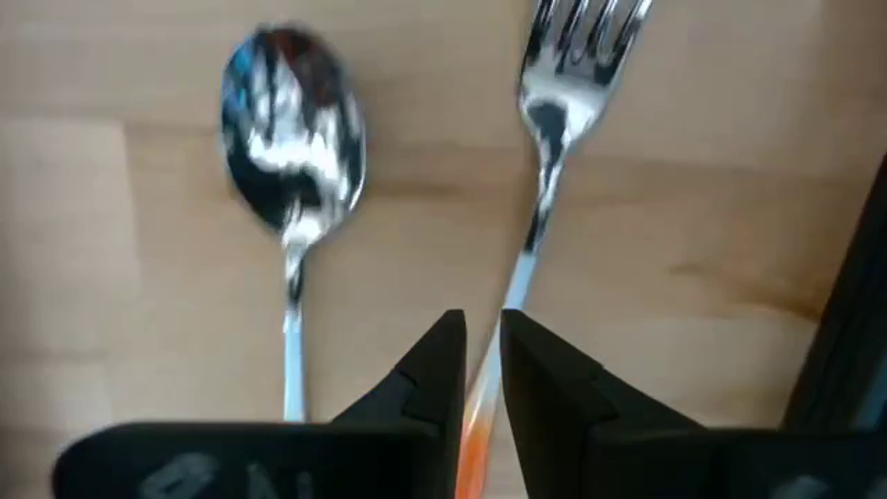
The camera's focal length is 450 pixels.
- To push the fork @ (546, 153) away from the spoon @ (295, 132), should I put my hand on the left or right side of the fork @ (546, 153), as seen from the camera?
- Left.
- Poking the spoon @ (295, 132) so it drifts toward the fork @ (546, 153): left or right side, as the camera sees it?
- Left.
